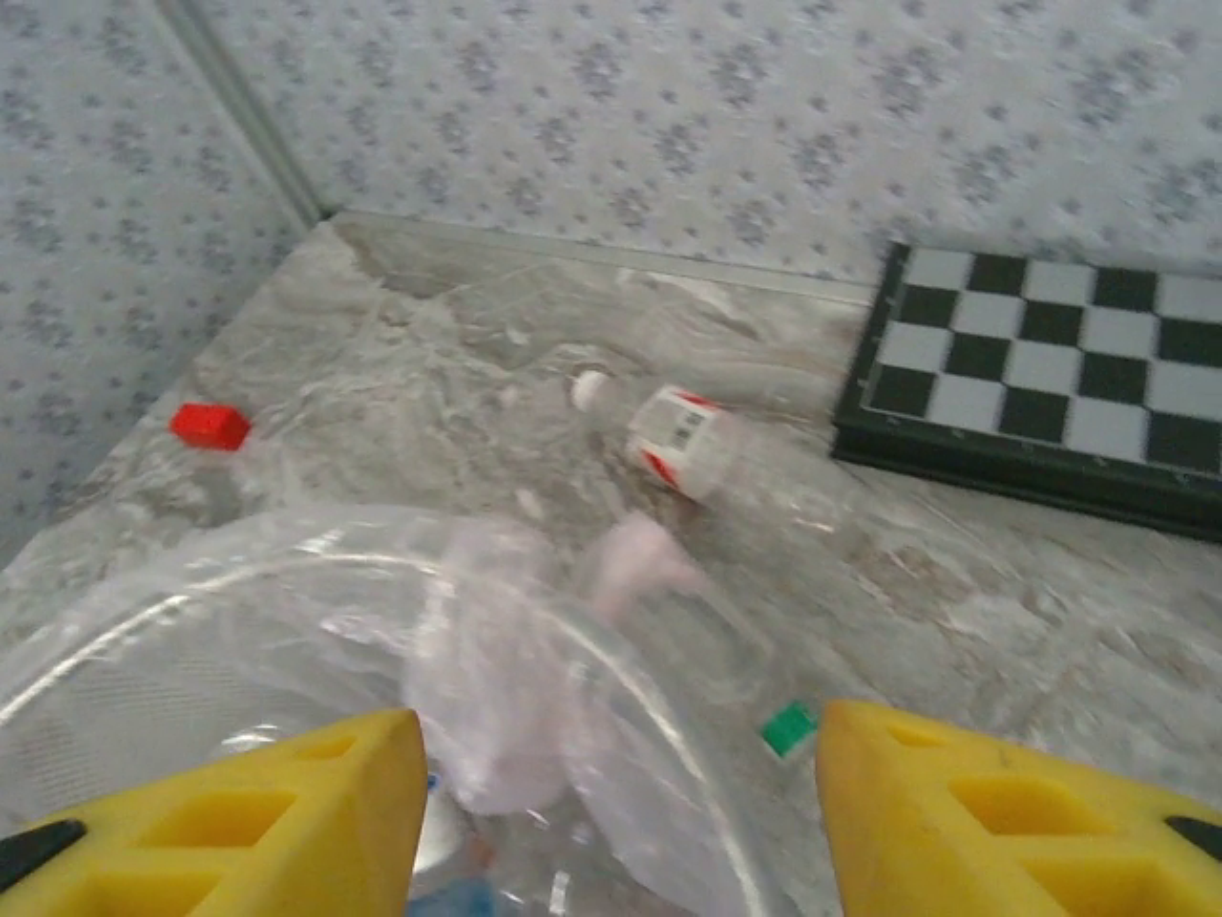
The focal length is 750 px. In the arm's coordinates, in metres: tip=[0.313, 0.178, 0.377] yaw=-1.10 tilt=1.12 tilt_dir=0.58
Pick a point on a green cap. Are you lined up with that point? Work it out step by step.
Green cap: pixel (785, 728)
Going straight down, the gripper lands at: (709, 858)
Error right in the picture ~ 0.018 m
Error up in the picture ~ 0.096 m
Picture right, in the arm's axes = (cos(yaw), sin(yaw)) = (cos(-1.10), sin(-1.10)) = (0.454, -0.891)
Picture up, in the arm's axes = (-sin(yaw), cos(yaw)) = (0.891, 0.454)
Move = error right * picture right + error up * picture up = 0.018 * (0.454, -0.891) + 0.096 * (0.891, 0.454) = (0.094, 0.028) m
Target = tip + move = (0.313, 0.178) + (0.094, 0.028) = (0.407, 0.206) m
Length of the move = sqrt(0.094**2 + 0.028**2) = 0.098 m
Lined up (within 0.02 m)? 0.098 >= 0.02, so no
